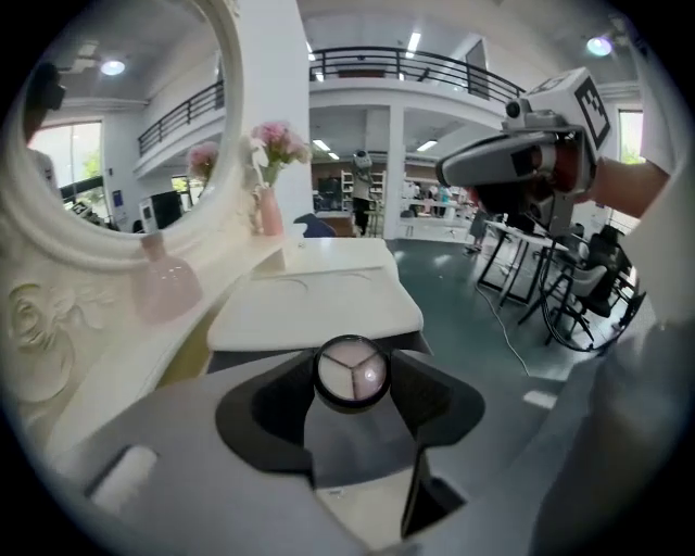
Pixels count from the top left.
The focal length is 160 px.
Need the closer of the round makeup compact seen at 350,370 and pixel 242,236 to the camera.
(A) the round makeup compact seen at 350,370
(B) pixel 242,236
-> (A) the round makeup compact seen at 350,370
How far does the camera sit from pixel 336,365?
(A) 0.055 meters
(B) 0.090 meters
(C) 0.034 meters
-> (B) 0.090 meters
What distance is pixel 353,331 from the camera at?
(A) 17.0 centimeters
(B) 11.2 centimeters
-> (A) 17.0 centimeters
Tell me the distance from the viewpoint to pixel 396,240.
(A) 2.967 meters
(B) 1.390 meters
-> (A) 2.967 meters
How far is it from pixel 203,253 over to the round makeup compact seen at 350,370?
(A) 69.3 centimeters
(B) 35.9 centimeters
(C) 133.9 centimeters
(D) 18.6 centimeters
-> (B) 35.9 centimeters
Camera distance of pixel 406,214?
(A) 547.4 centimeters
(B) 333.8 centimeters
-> (B) 333.8 centimeters
